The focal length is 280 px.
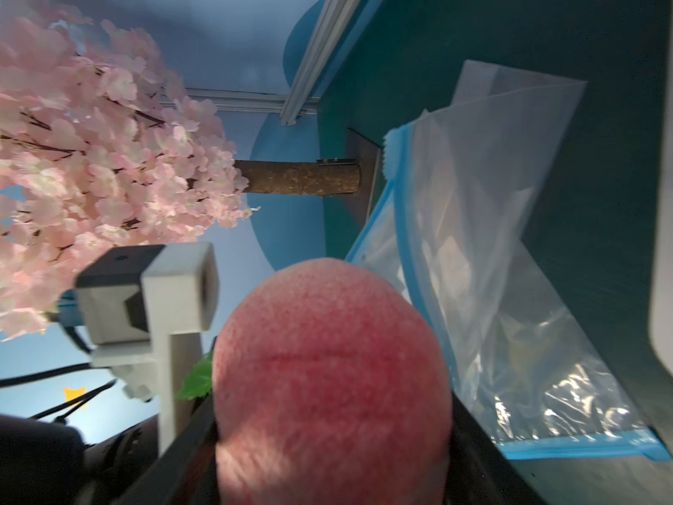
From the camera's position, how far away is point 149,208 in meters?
0.379

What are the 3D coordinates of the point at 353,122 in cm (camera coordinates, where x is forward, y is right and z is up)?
(53.9, 3.1, 23.6)

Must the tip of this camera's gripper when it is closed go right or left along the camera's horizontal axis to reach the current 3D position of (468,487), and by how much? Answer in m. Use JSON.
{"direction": "right", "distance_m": 0.038}

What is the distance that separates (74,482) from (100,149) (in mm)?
356

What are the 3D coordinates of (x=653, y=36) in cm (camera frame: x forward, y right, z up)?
(16.2, 17.6, 11.2)

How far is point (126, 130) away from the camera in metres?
0.351

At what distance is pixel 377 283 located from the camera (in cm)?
8.1

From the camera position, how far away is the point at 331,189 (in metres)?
0.522

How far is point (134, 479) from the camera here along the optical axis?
68 millimetres

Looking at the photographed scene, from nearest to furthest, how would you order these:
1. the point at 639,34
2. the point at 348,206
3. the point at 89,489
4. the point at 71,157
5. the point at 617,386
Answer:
the point at 89,489, the point at 639,34, the point at 617,386, the point at 71,157, the point at 348,206

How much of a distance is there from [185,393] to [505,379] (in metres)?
0.285

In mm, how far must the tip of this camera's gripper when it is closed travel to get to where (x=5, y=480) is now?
131

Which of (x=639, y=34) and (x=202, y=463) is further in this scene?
(x=639, y=34)

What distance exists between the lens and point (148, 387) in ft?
0.438

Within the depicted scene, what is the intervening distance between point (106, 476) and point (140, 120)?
1.459ft

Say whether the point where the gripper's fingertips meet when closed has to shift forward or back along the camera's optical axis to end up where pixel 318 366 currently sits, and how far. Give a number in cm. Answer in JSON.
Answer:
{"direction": "back", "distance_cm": 3.1}

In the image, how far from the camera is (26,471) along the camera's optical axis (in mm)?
115

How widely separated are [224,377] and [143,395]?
9.9cm

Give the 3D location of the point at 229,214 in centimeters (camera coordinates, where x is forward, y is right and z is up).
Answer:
(45.2, -17.7, 6.0)

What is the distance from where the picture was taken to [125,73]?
34.0 centimetres

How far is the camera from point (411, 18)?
348mm

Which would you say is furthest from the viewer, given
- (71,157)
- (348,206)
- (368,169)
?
(348,206)

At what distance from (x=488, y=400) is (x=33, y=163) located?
1.805 ft

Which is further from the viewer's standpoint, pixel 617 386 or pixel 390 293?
pixel 617 386

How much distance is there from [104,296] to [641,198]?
28.1 centimetres

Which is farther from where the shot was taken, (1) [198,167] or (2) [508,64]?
(1) [198,167]

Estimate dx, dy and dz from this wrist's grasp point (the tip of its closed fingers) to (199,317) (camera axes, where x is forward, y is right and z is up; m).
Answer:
(0.015, -0.051, 0.021)
